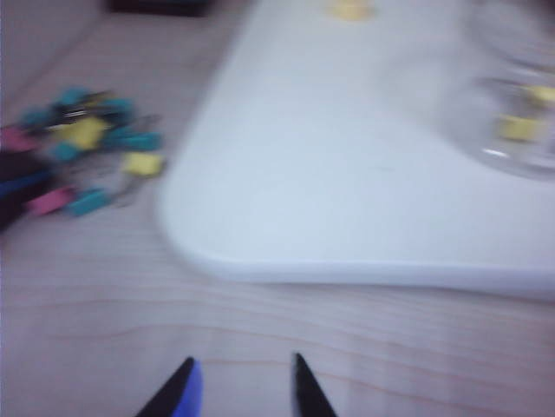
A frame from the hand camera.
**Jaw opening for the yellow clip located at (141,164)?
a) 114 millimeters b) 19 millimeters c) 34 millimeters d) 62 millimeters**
b) 19 millimeters

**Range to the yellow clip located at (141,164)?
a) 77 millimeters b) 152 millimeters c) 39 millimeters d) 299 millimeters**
d) 299 millimeters

